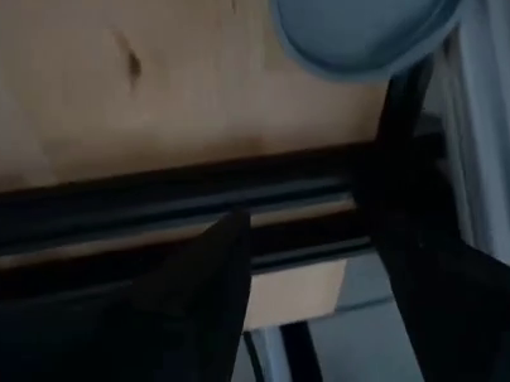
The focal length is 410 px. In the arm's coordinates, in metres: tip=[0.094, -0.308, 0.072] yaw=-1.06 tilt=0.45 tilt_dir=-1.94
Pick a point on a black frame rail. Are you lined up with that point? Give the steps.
Black frame rail: pixel (107, 212)
Where the gripper would land: (245, 67)
Error right in the picture: about -0.075 m
Error up in the picture: about -0.061 m
Picture right, in the arm's axes = (cos(yaw), sin(yaw)) = (cos(-1.06), sin(-1.06)) = (0.489, -0.872)
Picture up, in the arm's axes = (-sin(yaw), cos(yaw)) = (0.872, 0.489)
Move = error right * picture right + error up * picture up = -0.075 * (0.489, -0.872) + (-0.061) * (0.872, 0.489) = (-0.090, 0.036) m
Target = tip + move = (0.094, -0.308) + (-0.090, 0.036) = (0.004, -0.272) m
Length of the move = sqrt((-0.090)^2 + 0.036^2) = 0.097 m
Lined up (within 0.02 m)? 0.097 >= 0.02, so no
